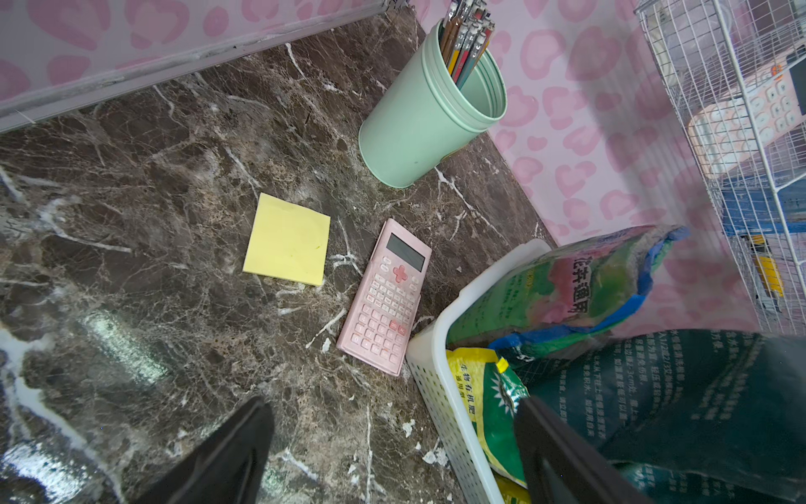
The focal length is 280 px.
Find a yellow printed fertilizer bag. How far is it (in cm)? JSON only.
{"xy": [493, 391], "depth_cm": 24.2}
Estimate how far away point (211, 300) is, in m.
0.25
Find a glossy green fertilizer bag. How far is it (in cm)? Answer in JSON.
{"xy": [566, 296], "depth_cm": 22.7}
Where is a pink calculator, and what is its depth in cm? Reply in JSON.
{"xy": [376, 331], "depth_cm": 31.2}
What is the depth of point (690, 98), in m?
0.33
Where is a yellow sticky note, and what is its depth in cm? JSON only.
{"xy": [286, 249], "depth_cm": 28.7}
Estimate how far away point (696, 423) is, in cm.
16.9
